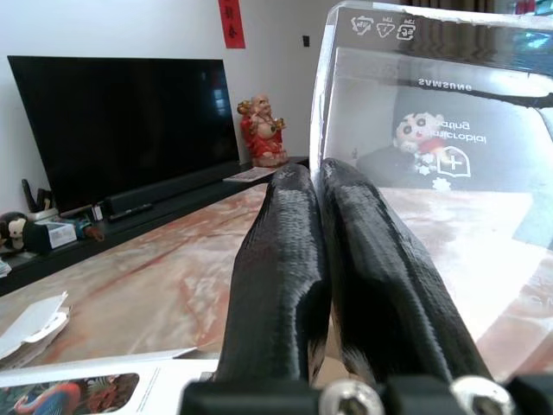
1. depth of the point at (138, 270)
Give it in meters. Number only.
0.585
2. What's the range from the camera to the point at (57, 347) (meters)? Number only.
0.407
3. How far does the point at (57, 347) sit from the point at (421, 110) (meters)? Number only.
0.460
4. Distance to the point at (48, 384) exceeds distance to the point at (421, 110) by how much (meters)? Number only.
0.168
